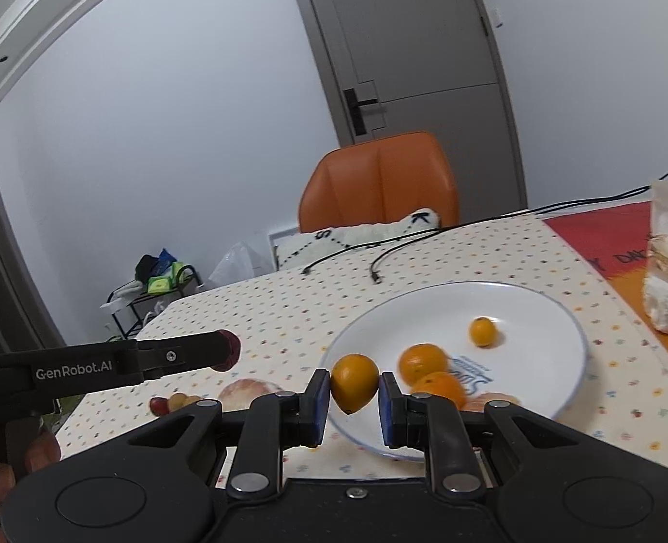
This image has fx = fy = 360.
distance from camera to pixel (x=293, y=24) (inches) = 57
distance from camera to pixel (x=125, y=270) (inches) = 81
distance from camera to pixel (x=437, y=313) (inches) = 13
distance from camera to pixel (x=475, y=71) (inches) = 57
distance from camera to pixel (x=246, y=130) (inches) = 66
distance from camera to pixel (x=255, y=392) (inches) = 12
